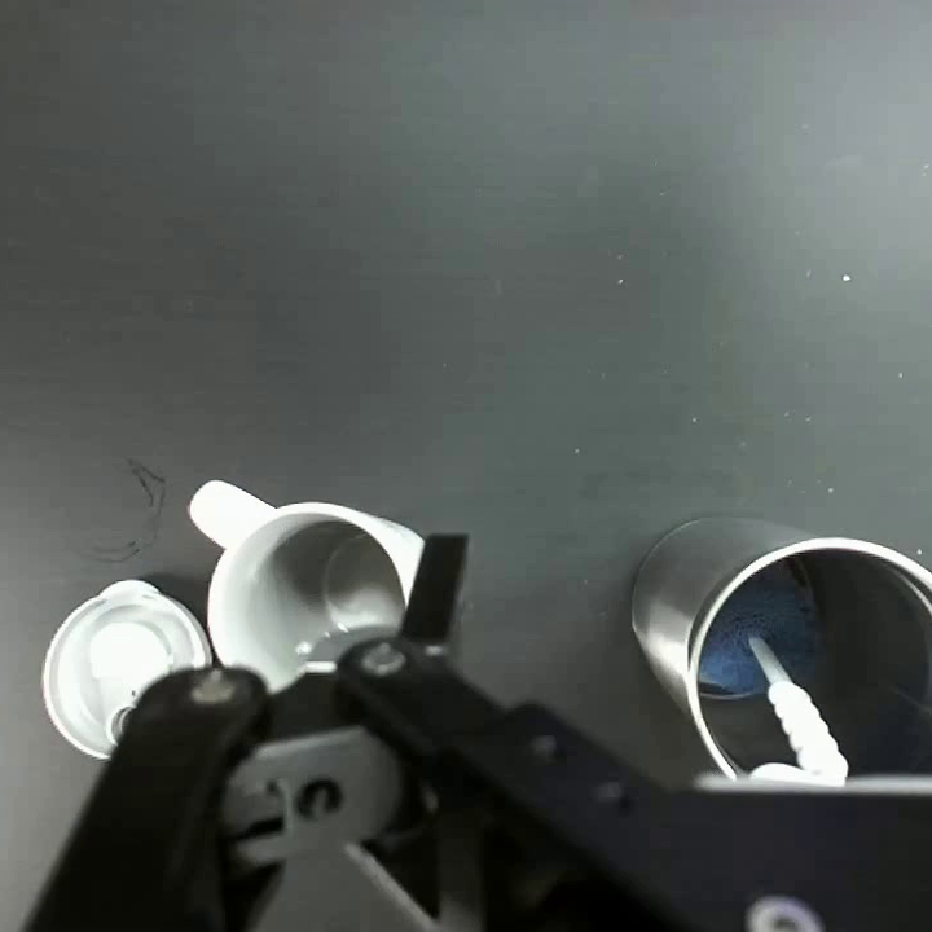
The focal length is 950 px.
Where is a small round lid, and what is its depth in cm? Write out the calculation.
Position in the image: (128, 638)
Endpoints: (52, 718), (178, 603)
Apparent span = √((178 - 52)² + (718 - 603)²) = 171 px
Actual span ≈ 8.6 cm
Depth = focal length × actual span / apparent span = 950 × 8.6 / 171 = 47.8 cm
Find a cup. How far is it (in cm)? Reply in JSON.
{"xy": [313, 577], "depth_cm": 49.8}
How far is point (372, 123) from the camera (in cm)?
52.8
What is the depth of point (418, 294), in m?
0.523
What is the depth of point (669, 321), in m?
0.518
